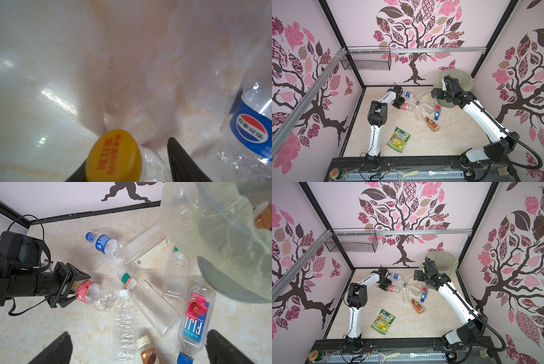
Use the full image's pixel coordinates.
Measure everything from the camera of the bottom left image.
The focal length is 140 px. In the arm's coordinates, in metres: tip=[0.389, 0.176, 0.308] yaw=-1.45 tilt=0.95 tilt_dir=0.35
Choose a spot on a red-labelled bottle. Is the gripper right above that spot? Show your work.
Red-labelled bottle: at (89, 292)
Where the gripper would land: (173, 332)
Error right in the image: about -0.203 m
Error up in the image: about 0.091 m
Image right, in the arm's axes = (cos(yaw), sin(yaw)) = (cos(-1.45), sin(-1.45)) = (0.121, -0.993)
Image up, in the arm's axes = (-sin(yaw), cos(yaw)) = (0.993, 0.121)
Move = error right * image right + error up * image up = -0.203 * (0.121, -0.993) + 0.091 * (0.993, 0.121) = (0.066, 0.213) m
Goal = tip + move = (0.389, 0.176) + (0.066, 0.213) = (0.455, 0.389) m
Distance to move = sqrt(0.066^2 + 0.213^2) = 0.223 m
Lined up (within 0.02 m)? 0.223 >= 0.02, so no
